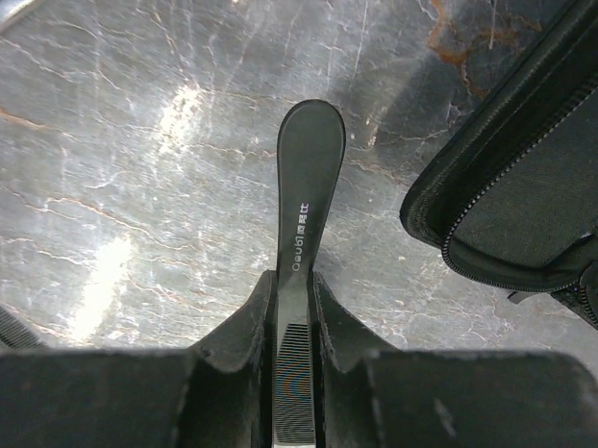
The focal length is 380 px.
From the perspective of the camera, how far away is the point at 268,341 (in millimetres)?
89

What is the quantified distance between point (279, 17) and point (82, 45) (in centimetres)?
7.7

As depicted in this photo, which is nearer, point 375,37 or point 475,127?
point 475,127

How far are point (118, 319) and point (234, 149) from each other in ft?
0.405

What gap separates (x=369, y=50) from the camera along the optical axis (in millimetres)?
137

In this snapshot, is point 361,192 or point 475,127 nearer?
point 475,127

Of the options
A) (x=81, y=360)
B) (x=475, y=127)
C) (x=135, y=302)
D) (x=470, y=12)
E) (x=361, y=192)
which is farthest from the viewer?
(x=135, y=302)

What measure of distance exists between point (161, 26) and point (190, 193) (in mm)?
67

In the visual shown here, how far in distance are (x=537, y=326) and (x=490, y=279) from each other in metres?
0.079

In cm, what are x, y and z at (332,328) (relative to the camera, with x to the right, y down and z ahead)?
(0.8, 2.5, 8.9)

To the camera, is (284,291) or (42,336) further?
(42,336)

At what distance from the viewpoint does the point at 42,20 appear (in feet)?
0.459

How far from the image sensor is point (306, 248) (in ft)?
0.456

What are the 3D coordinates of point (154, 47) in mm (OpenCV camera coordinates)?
(-55, -67, 141)

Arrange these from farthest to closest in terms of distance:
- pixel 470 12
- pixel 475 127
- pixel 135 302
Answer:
pixel 135 302 > pixel 470 12 > pixel 475 127

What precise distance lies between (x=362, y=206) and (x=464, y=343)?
0.327ft

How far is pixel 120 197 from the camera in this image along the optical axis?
0.173 m

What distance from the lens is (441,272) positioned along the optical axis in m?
0.179

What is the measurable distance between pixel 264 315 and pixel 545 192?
115 millimetres

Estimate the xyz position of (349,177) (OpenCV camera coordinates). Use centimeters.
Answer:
(2.1, -2.0, 16.0)

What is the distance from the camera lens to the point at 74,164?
0.546 ft

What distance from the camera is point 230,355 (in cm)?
7.1

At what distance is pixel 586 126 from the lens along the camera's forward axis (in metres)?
0.134
